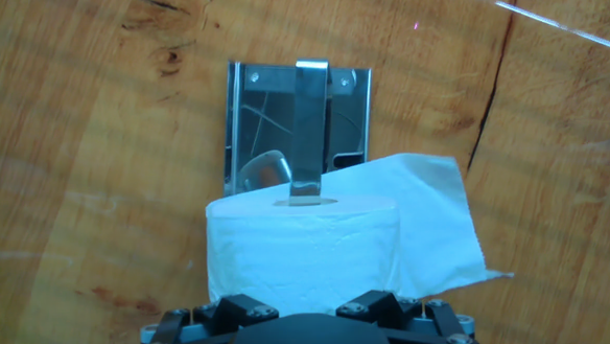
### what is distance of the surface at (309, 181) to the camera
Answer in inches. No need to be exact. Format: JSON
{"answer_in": 10}

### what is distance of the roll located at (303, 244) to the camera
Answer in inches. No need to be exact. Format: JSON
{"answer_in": 8}

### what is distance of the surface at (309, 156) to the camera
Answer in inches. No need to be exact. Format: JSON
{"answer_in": 11}

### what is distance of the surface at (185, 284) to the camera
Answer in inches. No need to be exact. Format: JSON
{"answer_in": 14}

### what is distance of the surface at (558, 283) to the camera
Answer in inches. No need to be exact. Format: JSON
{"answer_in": 14}

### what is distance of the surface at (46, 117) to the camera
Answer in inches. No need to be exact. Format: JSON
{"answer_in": 14}

